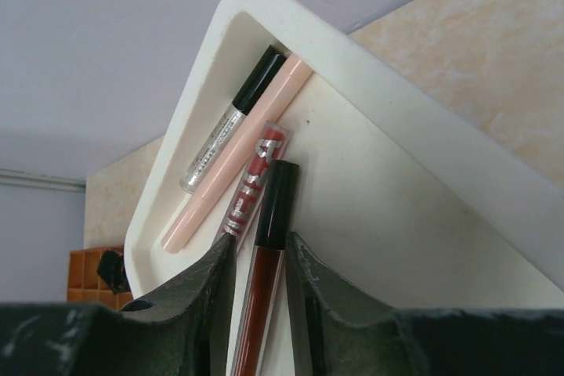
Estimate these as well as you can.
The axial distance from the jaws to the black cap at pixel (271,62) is 6.8 centimeters.
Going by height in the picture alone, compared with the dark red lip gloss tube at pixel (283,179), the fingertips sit lower.
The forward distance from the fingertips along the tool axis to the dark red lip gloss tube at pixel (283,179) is 1.9 centimeters.
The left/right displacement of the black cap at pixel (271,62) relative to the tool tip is 0.5 centimeters to the right.
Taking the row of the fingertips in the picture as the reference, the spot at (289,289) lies below it.
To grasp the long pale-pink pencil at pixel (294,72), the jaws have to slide right.
